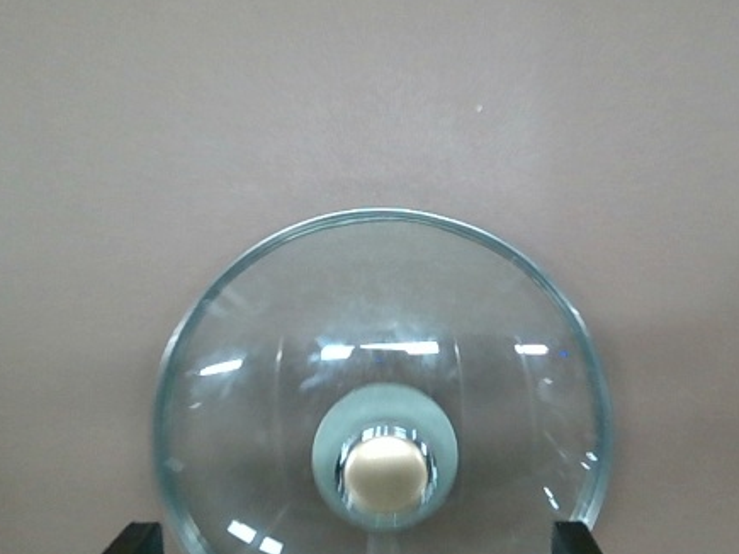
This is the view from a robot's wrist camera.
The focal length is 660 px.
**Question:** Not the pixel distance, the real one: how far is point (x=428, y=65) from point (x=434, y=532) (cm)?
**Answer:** 25

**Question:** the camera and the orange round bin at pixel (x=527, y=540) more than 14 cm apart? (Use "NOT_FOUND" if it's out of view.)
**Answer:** NOT_FOUND

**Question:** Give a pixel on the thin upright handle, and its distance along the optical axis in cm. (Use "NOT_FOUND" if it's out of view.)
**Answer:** NOT_FOUND

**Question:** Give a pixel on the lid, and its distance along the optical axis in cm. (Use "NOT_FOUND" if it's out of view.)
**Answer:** (x=379, y=434), 31 cm

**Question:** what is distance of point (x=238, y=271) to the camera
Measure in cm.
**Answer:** 35

